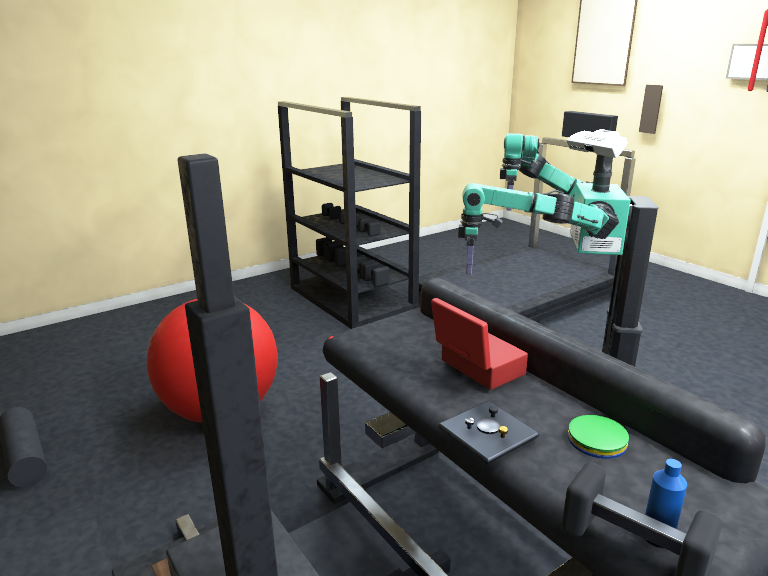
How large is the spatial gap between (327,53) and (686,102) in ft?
9.93

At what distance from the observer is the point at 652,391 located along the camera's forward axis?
5.799 feet

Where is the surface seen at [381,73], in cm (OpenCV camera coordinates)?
(-2.3, -195.3, 538.3)

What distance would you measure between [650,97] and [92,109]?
4.45 meters

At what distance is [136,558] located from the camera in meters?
2.34

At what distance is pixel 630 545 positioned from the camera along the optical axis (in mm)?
1411

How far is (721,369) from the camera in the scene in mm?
3711

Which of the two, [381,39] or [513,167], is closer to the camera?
[513,167]

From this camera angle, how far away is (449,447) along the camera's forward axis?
6.015 ft

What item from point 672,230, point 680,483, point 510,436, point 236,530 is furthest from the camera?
point 672,230

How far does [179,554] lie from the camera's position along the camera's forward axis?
6.061ft

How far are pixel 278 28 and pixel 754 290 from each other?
172.32 inches

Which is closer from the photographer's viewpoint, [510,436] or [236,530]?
[236,530]

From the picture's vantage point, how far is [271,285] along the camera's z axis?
5.05 m

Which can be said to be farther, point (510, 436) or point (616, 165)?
point (616, 165)

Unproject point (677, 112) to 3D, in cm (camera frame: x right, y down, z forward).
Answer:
(247.7, -148.1, 499.0)

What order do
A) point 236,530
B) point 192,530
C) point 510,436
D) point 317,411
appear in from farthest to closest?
point 317,411 > point 192,530 > point 510,436 > point 236,530

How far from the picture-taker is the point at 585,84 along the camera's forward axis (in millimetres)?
5640

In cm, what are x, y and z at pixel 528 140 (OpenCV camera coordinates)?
(51.8, -52.8, 211.8)

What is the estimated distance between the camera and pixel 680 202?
5149mm

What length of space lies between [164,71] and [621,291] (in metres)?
3.61

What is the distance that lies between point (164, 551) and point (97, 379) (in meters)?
1.65

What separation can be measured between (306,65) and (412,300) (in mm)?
2179
